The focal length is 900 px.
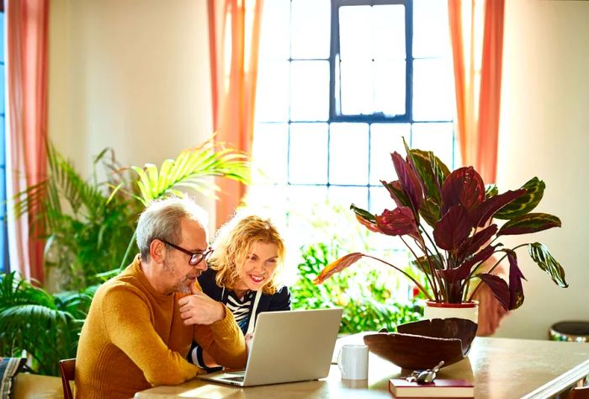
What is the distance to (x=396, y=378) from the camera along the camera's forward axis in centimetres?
282

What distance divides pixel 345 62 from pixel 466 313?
363cm

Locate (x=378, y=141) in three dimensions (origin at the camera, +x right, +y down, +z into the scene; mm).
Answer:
(641, -441, 6922)

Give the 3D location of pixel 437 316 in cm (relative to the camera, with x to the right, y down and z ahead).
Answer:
(58, 48, 368)

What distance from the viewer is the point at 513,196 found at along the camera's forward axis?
3598mm

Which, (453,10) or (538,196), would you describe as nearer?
(538,196)

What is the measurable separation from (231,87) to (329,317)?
4027mm

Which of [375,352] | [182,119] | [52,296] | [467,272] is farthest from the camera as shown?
[182,119]

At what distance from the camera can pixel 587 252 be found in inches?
245

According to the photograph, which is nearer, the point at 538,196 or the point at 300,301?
the point at 538,196

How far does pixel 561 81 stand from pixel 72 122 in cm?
372

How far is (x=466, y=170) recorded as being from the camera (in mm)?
3545

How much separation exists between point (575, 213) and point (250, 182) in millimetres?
2259

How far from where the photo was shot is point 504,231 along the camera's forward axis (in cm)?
381

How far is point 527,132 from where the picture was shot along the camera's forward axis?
633cm

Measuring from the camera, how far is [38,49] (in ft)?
21.7

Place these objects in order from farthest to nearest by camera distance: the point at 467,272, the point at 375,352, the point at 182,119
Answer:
the point at 182,119 > the point at 467,272 > the point at 375,352

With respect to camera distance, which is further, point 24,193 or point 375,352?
point 24,193

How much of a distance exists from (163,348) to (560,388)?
131 cm

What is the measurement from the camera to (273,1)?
276 inches

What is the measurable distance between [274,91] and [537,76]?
199 cm

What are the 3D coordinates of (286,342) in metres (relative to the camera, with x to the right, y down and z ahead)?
(-0.02, 0.43, 2.75)

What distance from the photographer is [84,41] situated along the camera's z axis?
716 cm
